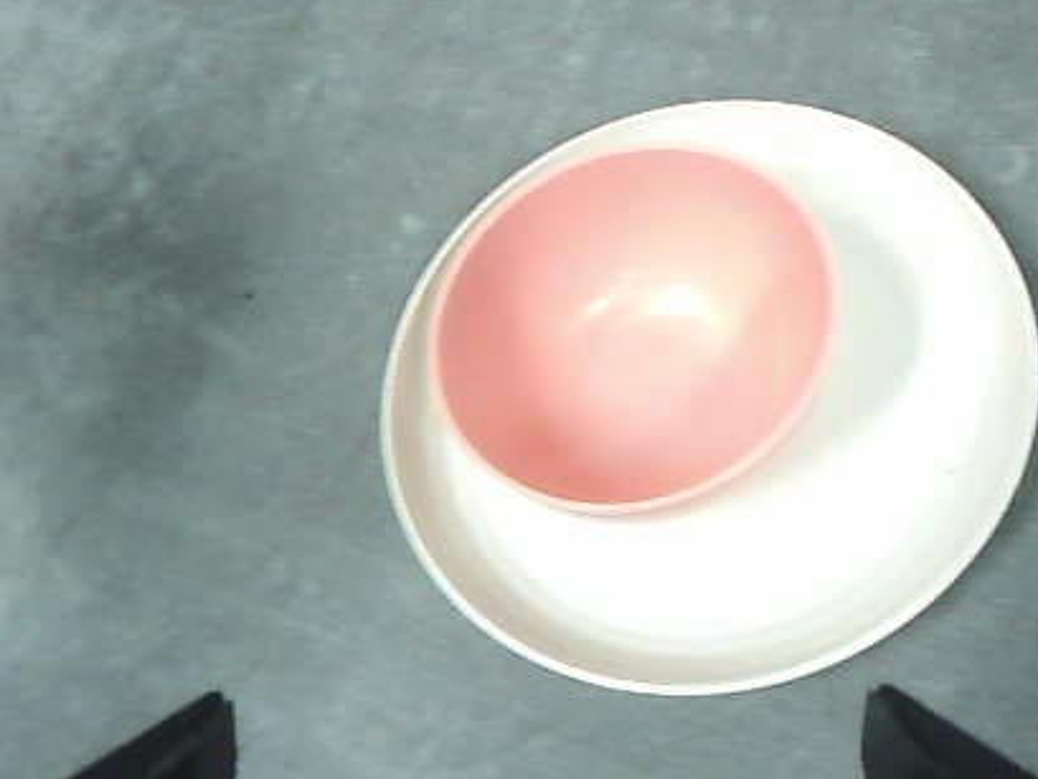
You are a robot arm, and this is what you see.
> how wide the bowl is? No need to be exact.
121 mm
